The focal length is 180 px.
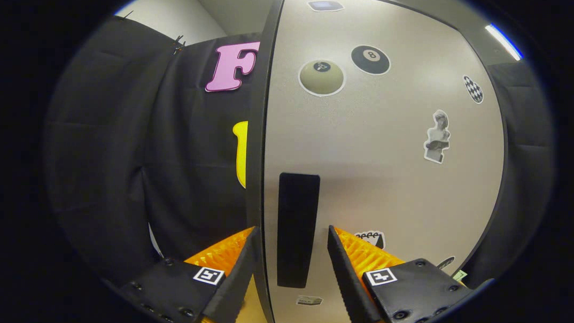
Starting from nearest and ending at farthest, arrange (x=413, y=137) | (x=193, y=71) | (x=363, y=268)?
(x=363, y=268), (x=413, y=137), (x=193, y=71)

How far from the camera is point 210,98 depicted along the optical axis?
26.02 inches

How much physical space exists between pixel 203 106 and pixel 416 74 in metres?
0.767

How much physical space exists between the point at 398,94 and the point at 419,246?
0.206 m

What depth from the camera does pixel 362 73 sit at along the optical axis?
13.9 centimetres

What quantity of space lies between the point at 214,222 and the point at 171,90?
775 millimetres

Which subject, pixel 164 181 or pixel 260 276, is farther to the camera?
pixel 164 181

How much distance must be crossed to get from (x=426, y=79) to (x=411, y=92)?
39 millimetres

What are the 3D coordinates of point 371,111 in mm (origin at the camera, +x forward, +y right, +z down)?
(140, 80, -54)

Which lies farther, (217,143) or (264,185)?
(217,143)

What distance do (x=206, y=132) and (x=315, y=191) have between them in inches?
26.02

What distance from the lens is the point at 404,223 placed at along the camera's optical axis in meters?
0.141

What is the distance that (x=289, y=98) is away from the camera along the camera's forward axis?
0.150 m

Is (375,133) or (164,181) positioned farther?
(164,181)

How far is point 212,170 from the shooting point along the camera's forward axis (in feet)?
2.209

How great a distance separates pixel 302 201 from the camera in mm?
152

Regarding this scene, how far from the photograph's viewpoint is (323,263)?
5.83 inches

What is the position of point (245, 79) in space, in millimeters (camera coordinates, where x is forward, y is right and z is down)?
(656, -187, -405)

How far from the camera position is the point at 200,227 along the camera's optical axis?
27.17 inches

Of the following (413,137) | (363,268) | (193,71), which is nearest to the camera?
(363,268)

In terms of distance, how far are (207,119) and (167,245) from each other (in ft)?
2.781

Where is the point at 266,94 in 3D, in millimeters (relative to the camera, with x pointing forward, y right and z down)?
(152, -20, -73)

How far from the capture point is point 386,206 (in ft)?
0.469
